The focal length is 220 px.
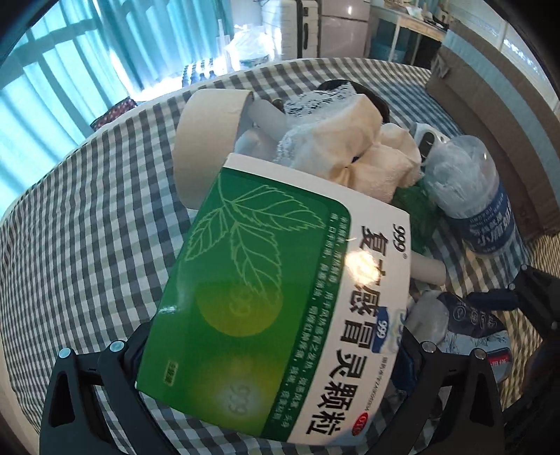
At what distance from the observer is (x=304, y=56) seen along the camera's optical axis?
42.01 inches

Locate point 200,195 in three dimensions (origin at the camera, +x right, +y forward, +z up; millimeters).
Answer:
(-36, 102, 22)

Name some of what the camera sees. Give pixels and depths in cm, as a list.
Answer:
- green box (273, 298): 5.9 cm

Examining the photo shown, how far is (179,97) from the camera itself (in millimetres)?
177

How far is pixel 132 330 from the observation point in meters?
0.110

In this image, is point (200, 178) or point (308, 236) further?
point (200, 178)

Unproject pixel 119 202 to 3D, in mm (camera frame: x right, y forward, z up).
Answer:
(-124, 143, 31)

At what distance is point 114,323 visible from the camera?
0.111m

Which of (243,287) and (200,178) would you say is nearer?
(243,287)

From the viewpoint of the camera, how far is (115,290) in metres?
0.119

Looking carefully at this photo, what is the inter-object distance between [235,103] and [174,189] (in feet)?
0.288

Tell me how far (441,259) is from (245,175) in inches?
5.83

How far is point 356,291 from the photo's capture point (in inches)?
2.38

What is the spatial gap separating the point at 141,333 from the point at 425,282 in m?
0.163

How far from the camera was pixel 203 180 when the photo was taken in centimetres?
9.4

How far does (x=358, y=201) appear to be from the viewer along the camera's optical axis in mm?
72

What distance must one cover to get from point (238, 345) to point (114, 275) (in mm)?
123

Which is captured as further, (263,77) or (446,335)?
(263,77)
